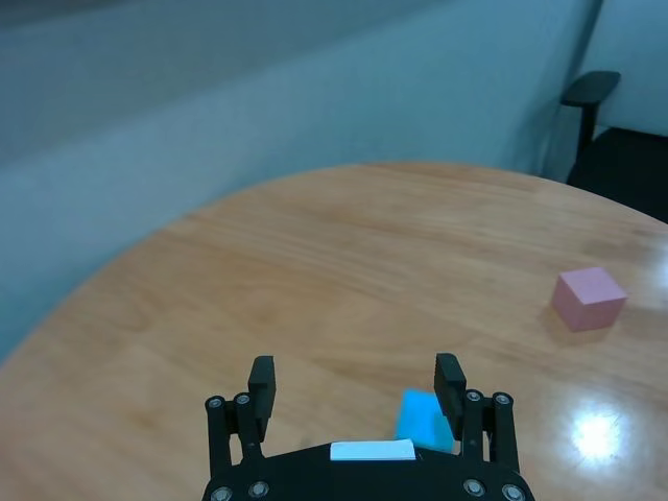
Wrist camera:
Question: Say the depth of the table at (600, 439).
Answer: 0.23 m.

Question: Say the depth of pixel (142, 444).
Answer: 0.26 m.

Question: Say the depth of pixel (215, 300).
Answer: 0.36 m.

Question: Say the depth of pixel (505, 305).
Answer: 0.31 m.

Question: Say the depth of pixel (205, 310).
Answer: 0.35 m.

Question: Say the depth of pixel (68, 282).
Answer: 0.41 m.

